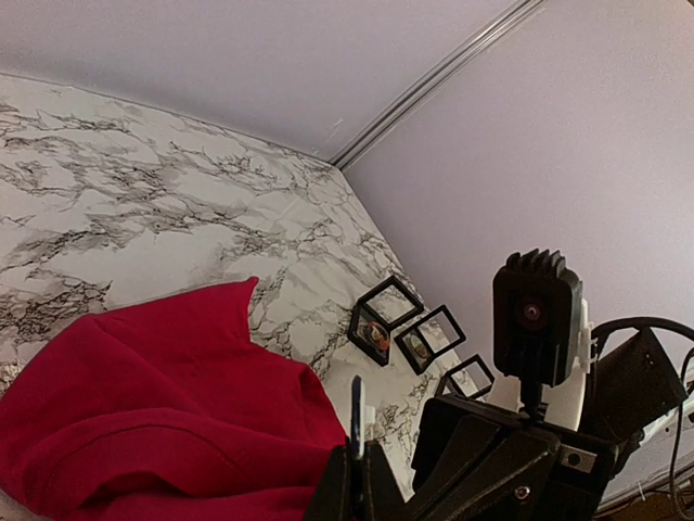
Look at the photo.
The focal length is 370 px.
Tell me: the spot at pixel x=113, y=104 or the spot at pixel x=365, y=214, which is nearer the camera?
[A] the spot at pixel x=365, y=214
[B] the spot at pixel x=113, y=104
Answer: B
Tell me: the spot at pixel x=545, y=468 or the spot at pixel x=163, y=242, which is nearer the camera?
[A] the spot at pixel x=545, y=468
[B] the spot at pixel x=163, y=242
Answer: A
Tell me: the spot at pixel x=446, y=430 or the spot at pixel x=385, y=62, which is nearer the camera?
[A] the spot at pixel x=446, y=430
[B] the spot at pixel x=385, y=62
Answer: A
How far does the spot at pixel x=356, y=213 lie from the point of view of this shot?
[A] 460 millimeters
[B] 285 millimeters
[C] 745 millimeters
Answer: C
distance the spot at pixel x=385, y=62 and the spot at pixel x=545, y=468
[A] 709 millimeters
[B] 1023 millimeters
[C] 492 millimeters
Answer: A
